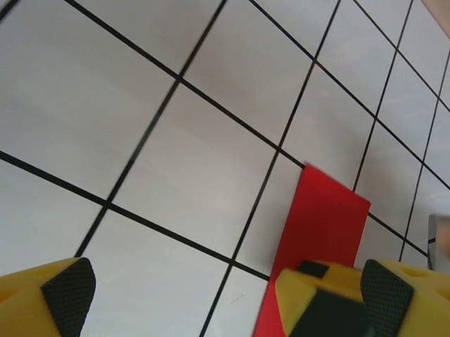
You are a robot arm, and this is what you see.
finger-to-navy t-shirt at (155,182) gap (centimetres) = not found
left or right from the fingertips to the paper at (325,225) = right
